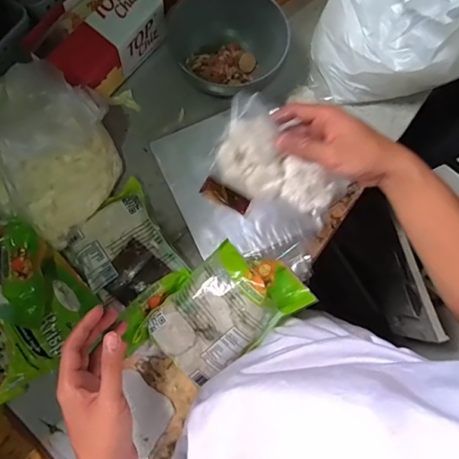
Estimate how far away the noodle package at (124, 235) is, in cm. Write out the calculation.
Endpoints: (127, 179), (185, 268)
Actual size ≈ 13.9 cm
Size in pixels = √((185 - 127)² + (268 - 179)²) = 106 px
Focal length ≈ 410 px
Distance = focal length · actual size / size in pixels = 410 · 13.9 / 106 = 53.8 cm
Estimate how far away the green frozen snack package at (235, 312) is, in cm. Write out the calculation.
Endpoints: (131, 343), (315, 297)
Actual size ≈ 22.7 cm
Size in pixels = √((315 - 131)² + (343 - 297)²) = 190 px
Distance = focal length · actual size / size in pixels = 410 · 22.7 / 190 = 49.0 cm
